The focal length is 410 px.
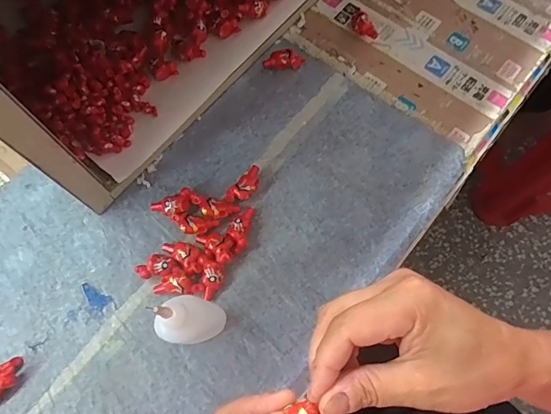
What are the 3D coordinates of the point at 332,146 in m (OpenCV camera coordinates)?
(0.051, -0.053, 0.367)

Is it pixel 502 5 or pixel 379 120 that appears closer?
pixel 379 120

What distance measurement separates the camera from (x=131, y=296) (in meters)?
0.324

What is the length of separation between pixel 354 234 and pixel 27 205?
27.6 cm

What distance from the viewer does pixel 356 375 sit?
0.735 ft

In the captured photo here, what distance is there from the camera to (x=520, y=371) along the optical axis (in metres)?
0.217

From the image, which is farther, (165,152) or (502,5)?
(502,5)

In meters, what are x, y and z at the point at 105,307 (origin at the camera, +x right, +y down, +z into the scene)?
(-0.132, 0.078, 0.321)

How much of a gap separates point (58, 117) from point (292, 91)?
0.206m

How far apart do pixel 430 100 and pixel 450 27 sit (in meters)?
0.089

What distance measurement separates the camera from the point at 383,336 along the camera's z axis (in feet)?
0.704

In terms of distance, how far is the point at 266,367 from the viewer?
30.4 cm

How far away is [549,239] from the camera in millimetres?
1056

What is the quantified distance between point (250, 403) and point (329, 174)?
19.4 cm

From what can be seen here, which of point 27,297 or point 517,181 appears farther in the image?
point 517,181

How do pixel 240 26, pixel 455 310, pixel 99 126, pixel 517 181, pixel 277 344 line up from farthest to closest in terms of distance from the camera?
pixel 517 181 → pixel 240 26 → pixel 99 126 → pixel 277 344 → pixel 455 310

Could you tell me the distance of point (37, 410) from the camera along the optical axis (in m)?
0.298

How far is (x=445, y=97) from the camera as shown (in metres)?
0.381

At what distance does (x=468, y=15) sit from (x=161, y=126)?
32.1cm

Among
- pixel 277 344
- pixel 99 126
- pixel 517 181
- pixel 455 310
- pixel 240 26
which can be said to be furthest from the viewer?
pixel 517 181

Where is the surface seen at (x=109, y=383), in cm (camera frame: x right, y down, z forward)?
(-12.2, 12.9, 30.3)

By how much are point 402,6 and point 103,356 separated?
42.1 cm

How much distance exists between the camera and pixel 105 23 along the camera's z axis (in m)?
0.391
